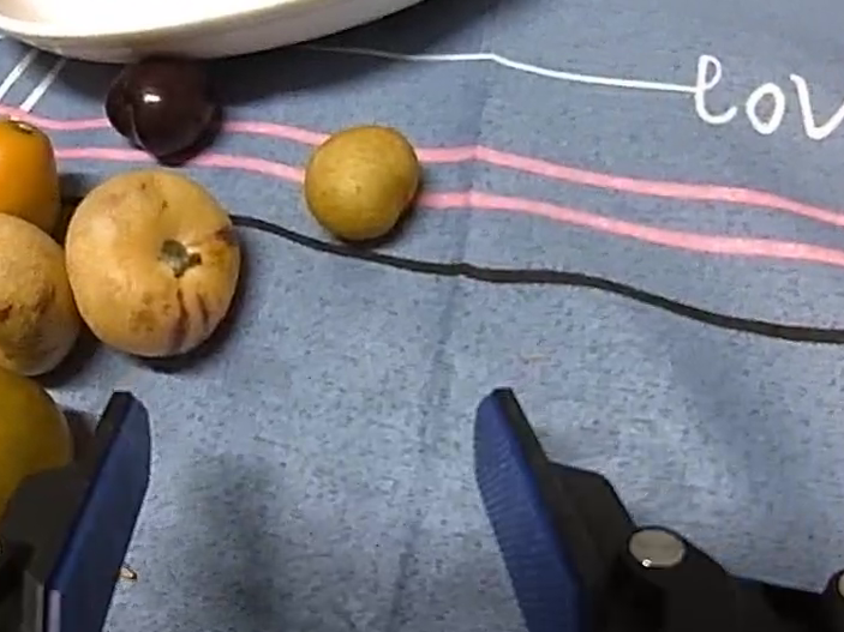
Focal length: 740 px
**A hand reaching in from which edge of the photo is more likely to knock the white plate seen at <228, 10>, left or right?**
Left

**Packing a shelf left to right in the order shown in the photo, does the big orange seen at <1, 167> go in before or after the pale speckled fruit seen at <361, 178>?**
Before

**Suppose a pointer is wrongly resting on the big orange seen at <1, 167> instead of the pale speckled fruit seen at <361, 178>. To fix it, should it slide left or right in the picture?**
Right

